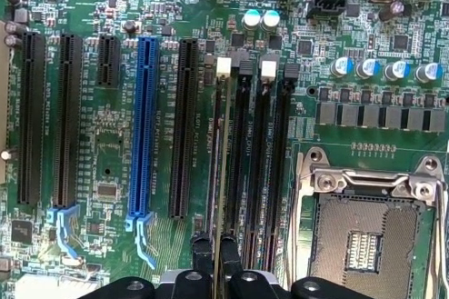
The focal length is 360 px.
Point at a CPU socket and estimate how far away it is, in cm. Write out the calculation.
Position in the image: (366, 234)
Edge pixels: (289, 227), (445, 238)
Apparent span = √((445 - 289)² + (238 - 227)²) = 156 px
Actual span ≈ 7.9 cm
Depth = focal length · actual span / apparent span = 360 · 7.9 / 156 = 18.2 cm
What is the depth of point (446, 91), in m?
0.174
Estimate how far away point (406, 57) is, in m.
0.175
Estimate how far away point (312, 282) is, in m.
0.106
